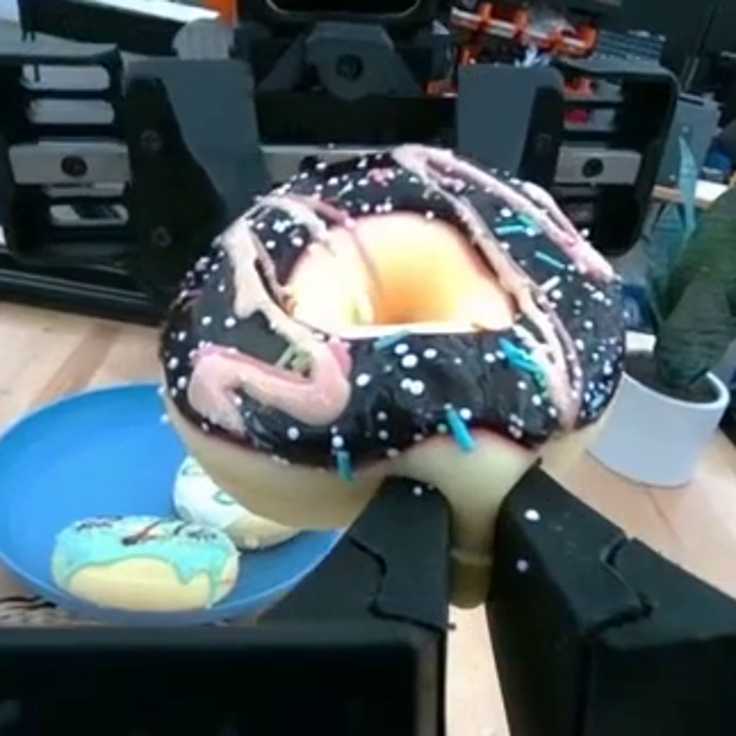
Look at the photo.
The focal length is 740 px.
Question: depth check: the chocolate donut at pixel [397, 324] vs the icing at pixel [99, 541], which is farther
Answer: The icing.

Question: Measure the width of the chocolate donut at pixel [397, 324] from the image. Measure in cm.
Answer: 7.0 cm.

